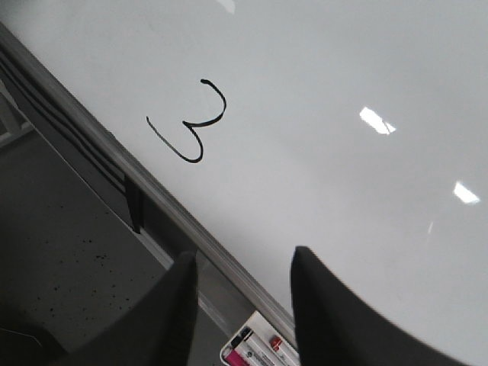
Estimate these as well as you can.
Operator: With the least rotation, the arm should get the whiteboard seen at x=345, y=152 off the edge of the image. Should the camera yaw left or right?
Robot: left
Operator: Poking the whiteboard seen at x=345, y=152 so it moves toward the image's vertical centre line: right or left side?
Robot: right
